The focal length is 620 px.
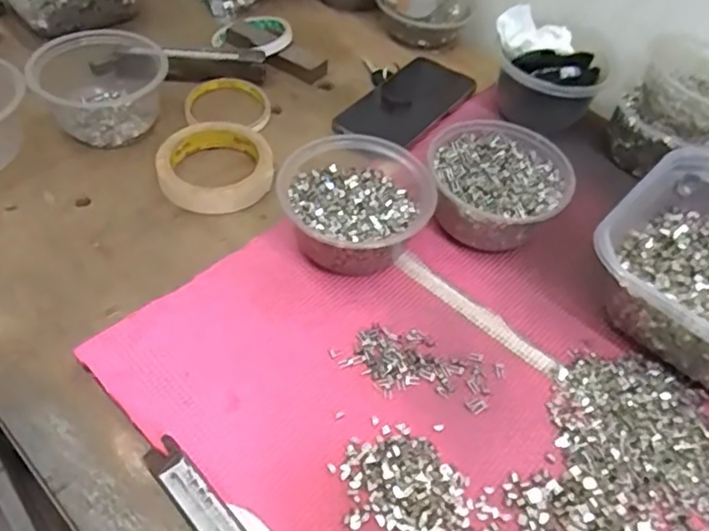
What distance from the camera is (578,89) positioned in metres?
0.56

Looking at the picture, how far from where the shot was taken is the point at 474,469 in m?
0.39

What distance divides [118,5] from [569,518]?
656 millimetres

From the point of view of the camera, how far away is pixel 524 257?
50.5cm

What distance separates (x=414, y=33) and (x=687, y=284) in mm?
395

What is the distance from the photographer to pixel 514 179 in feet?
1.66

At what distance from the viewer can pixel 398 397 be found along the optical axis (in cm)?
41.6

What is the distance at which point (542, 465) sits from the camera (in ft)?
1.28

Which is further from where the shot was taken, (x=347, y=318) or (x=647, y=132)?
(x=647, y=132)

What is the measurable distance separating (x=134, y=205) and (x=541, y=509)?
388 millimetres

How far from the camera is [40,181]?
530 millimetres

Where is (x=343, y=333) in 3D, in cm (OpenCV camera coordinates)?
(-0.8, 4.8, 44.6)

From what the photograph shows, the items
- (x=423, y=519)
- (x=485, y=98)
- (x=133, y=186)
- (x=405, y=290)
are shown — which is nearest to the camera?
(x=423, y=519)

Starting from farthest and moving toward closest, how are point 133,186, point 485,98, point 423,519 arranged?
point 485,98
point 133,186
point 423,519

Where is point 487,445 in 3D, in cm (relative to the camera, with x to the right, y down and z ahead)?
(8.6, 11.5, 40.0)

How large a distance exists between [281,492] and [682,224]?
0.38 m

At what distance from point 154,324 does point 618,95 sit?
466 mm

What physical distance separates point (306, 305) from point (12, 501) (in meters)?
0.70

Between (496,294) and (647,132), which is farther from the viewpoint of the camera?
(647,132)

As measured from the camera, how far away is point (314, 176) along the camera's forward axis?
483 mm

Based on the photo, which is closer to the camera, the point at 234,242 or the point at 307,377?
the point at 307,377

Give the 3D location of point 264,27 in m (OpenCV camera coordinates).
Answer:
(-0.101, -0.267, 0.698)

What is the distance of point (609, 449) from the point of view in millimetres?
397
